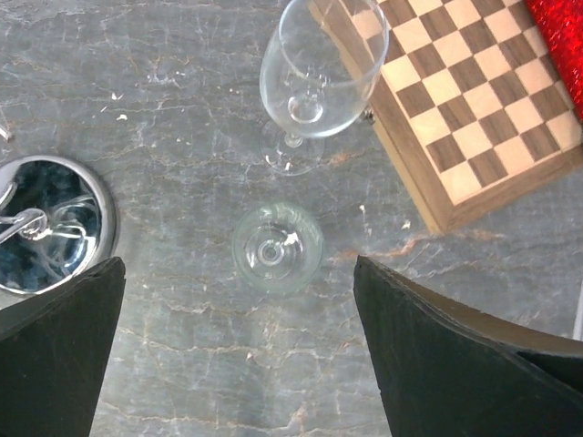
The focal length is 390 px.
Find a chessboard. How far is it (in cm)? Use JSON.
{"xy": [476, 118], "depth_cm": 38.7}
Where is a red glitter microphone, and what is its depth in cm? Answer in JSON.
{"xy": [572, 50], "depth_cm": 36.8}
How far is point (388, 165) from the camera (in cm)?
40.8
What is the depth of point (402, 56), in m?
0.395
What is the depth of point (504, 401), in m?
0.064
